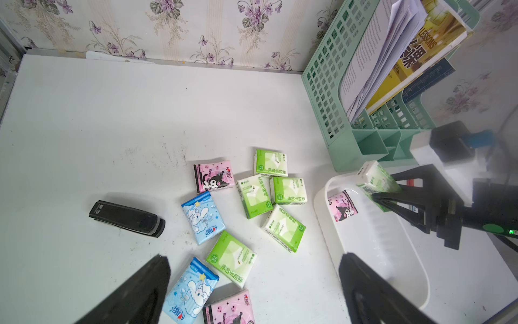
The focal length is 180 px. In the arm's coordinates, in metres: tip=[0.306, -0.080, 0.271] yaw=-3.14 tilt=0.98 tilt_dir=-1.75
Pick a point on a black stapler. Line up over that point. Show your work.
Black stapler: pixel (127, 219)
Going straight down, the gripper lands at: (216, 262)
Gap right in the image ≈ -0.143 m
Gap up in the image ≈ 0.055 m
Image right, in the arm's axes = (cos(yaw), sin(yaw)) = (cos(-3.14), sin(-3.14)) = (-1.000, -0.002)
Image up, in the arm's axes = (-sin(yaw), cos(yaw)) = (0.002, -1.000)
Move = gap right * image right + gap up * image up = -0.143 * (-1.000, -0.002) + 0.055 * (0.002, -1.000) = (0.143, -0.055) m
New position = tip + move = (0.306, -0.080) + (0.143, -0.055) = (0.449, -0.135) m
Distance to move = sqrt(0.143^2 + (-0.055)^2) = 0.153 m
Lined up before moving (within 0.02 m)? 0.153 >= 0.02, so no
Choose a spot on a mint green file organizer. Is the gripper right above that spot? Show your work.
Mint green file organizer: pixel (350, 120)
Going straight down, the gripper lands at: (216, 262)
Gap right in the image ≈ 0.278 m
Gap up in the image ≈ 0.278 m
Image right, in the arm's axes = (cos(yaw), sin(yaw)) = (cos(-3.14), sin(-3.14)) = (-1.000, -0.002)
Image up, in the arm's axes = (-sin(yaw), cos(yaw)) = (0.002, -1.000)
Move = gap right * image right + gap up * image up = 0.278 * (-1.000, -0.002) + 0.278 * (0.002, -1.000) = (-0.277, -0.279) m
New position = tip + move = (0.306, -0.080) + (-0.277, -0.279) = (0.029, -0.359) m
Distance to move = sqrt((-0.277)^2 + (-0.279)^2) = 0.393 m
Lined up (within 0.02 m)? 0.393 >= 0.02, so no
